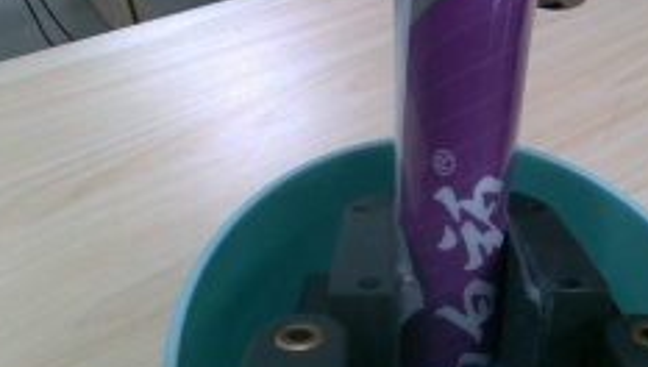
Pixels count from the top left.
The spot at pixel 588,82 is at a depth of 29.7cm.
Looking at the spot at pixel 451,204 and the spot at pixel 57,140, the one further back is the spot at pixel 57,140.
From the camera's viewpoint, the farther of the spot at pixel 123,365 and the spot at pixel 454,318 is the spot at pixel 123,365.
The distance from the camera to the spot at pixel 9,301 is 21.9cm.
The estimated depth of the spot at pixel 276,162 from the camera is 26.3cm.
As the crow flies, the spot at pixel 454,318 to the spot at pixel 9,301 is 18.5cm.
